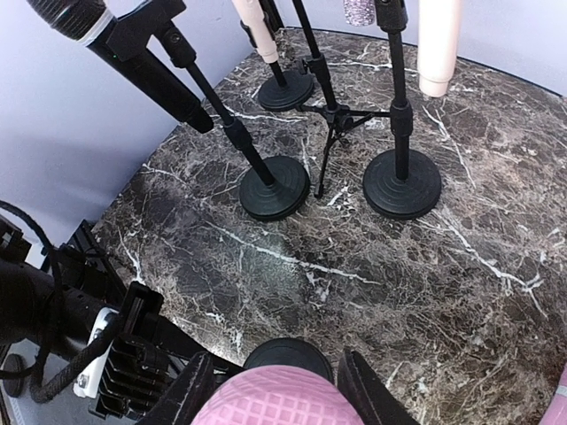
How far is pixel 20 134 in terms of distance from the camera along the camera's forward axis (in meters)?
0.427

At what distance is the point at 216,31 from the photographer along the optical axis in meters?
0.653

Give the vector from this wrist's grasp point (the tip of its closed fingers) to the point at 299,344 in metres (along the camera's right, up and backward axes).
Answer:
(0.028, -0.099, -0.231)

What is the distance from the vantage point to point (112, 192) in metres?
0.644

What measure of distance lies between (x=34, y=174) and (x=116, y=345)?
0.580 meters

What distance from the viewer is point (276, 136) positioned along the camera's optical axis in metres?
0.513

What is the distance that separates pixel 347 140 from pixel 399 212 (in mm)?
155

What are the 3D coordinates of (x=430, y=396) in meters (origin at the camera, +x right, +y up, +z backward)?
(0.167, -0.198, -0.258)

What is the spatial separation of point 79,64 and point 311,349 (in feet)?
2.064

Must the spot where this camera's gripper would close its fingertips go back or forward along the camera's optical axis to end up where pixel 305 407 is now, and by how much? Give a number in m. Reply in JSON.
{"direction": "back", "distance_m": 0.027}

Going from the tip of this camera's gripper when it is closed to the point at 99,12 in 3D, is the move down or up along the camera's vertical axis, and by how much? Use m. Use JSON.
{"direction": "up", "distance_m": 0.203}

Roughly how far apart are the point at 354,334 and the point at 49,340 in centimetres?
30.1

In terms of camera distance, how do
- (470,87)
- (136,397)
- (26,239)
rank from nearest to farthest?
(136,397) < (26,239) < (470,87)

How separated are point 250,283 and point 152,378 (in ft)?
0.966

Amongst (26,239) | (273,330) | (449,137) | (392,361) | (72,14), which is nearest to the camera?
(72,14)

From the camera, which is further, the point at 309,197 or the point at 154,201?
the point at 154,201

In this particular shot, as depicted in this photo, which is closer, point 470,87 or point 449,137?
point 449,137

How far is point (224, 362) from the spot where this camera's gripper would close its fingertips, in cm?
12.2

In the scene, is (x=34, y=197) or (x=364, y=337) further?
(x=34, y=197)

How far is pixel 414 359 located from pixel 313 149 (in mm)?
336

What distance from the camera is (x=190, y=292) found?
1.395 feet

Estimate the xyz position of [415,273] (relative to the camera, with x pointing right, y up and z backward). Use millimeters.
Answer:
(167, -71, -330)

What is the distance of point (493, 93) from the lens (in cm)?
40.0

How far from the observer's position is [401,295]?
0.324 meters

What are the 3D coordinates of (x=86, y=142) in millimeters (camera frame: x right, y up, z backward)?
(-399, 148, -545)

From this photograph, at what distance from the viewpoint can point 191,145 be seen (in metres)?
0.587

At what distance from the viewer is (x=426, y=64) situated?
195 mm
